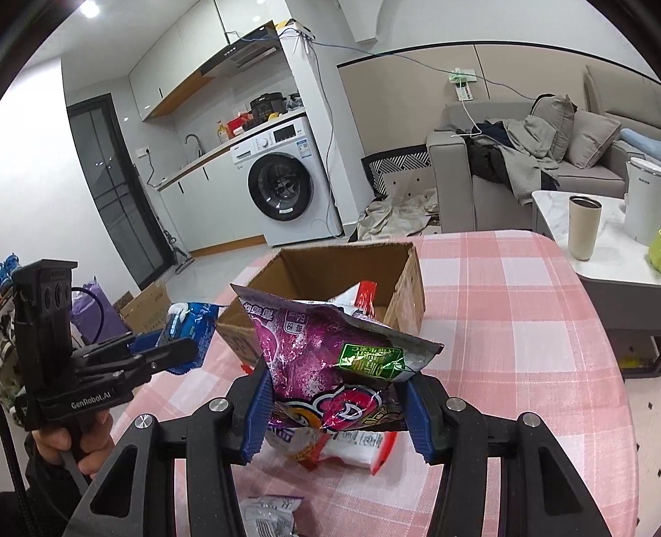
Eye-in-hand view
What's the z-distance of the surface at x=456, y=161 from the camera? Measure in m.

Around 1.10 metres.

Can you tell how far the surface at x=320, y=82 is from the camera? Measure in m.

Maybe 1.37 metres.

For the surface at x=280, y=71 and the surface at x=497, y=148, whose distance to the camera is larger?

I'd go with the surface at x=280, y=71.

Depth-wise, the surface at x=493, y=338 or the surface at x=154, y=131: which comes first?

The surface at x=493, y=338, it seems.

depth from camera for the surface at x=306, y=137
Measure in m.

Around 1.53 metres.

